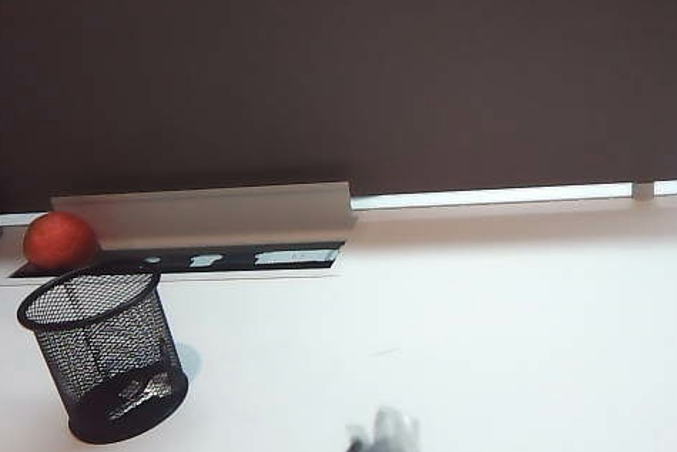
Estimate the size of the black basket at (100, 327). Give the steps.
Real span ≈ 12.7 cm
Edges: (77, 272), (149, 427)
Span in the image = sqrt((149 - 77)^2 + (427 - 272)^2) = 171 px
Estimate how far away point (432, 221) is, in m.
0.728
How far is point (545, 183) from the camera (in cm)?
71.6
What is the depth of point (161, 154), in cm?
76.7
